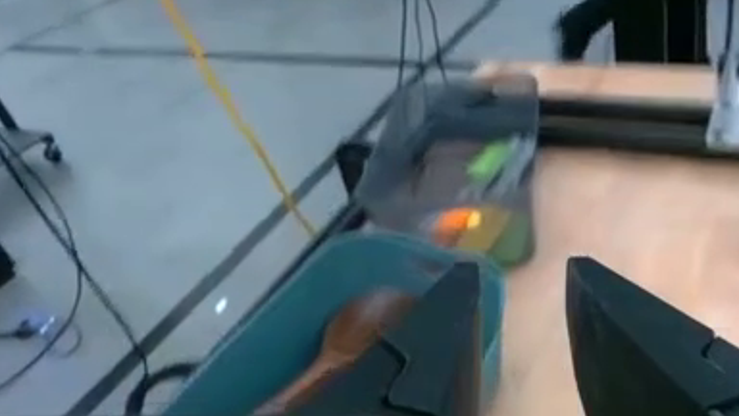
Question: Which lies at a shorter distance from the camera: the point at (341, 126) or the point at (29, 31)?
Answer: The point at (341, 126)

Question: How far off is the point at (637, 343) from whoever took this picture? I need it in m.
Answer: ~0.07 m

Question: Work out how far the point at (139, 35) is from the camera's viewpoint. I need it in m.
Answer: ~4.32 m

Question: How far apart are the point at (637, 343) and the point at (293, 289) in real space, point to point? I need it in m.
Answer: ~0.37 m

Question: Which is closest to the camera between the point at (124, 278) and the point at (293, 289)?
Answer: The point at (293, 289)

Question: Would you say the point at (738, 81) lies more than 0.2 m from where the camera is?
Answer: Yes

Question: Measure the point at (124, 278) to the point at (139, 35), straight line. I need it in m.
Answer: ~2.65 m

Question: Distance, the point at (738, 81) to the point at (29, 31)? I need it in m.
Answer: ~5.29 m

